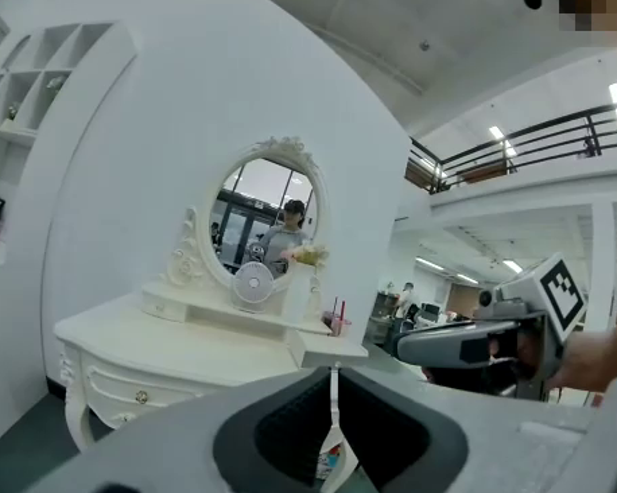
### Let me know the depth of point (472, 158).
About 279.3cm.

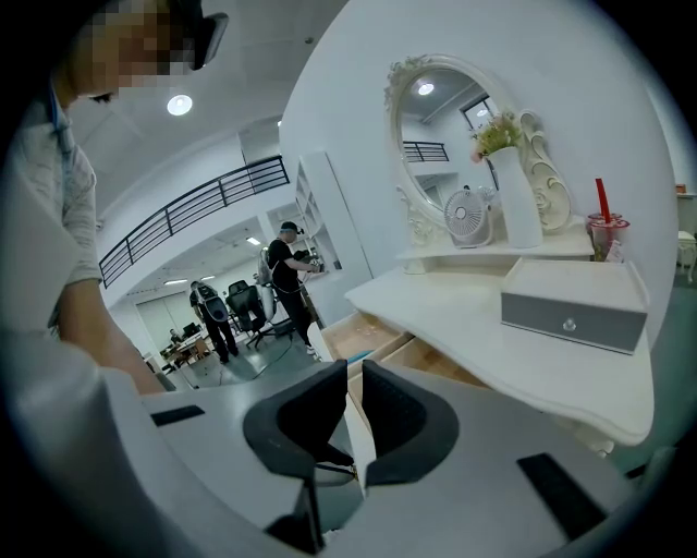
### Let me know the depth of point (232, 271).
About 421.8cm.

